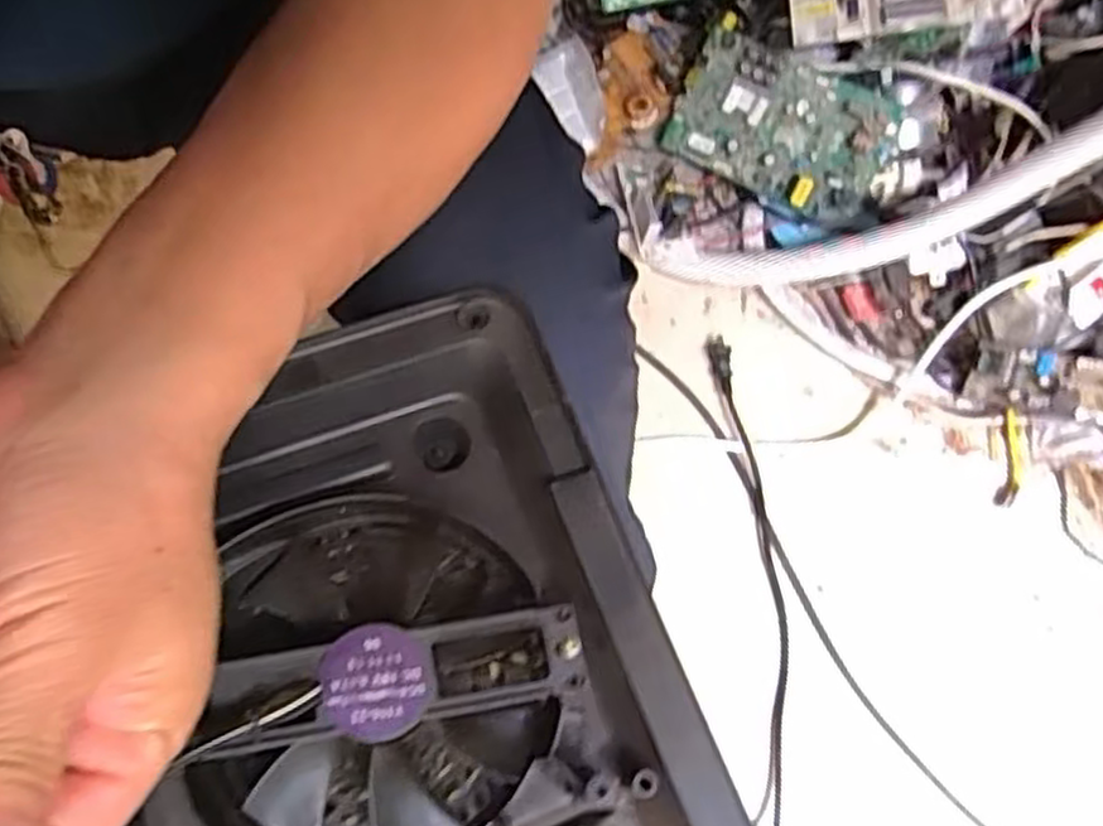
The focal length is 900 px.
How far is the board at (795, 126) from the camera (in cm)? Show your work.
Endpoints: (679, 92), (899, 178)
Real size ≈ 23.6 cm
Apparent size = √((899 - 679)² + (178 - 92)²) = 236 px
Distance from the camera = focal length · real size / apparent size = 900 · 23.6 / 236 = 90.0 cm
